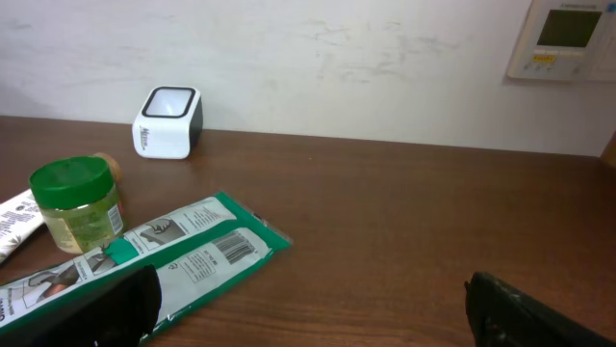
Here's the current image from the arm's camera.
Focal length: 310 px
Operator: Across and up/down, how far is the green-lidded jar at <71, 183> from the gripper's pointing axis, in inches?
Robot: It's 8.6 inches to the left and 2.2 inches down.
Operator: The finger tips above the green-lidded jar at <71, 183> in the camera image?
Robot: No.
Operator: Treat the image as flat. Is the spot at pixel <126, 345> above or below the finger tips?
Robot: The spot at pixel <126, 345> appears below the finger tips in the image.
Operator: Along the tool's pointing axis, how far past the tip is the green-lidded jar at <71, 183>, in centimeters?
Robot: Roughly 18.3 centimeters ahead of the tips.
